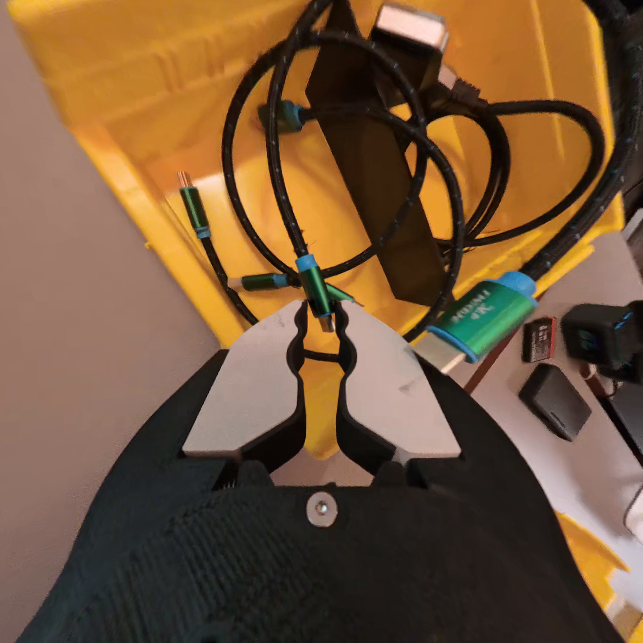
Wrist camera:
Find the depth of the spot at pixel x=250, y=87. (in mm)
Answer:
The z-distance from the camera to the spot at pixel x=250, y=87 is 155 mm.
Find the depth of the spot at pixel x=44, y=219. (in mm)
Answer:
The z-distance from the camera to the spot at pixel x=44, y=219 is 171 mm.
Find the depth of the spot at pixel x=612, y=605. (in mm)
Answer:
The z-distance from the camera to the spot at pixel x=612, y=605 is 589 mm.
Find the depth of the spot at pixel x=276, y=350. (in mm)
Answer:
The z-distance from the camera to the spot at pixel x=276, y=350 is 94 mm.
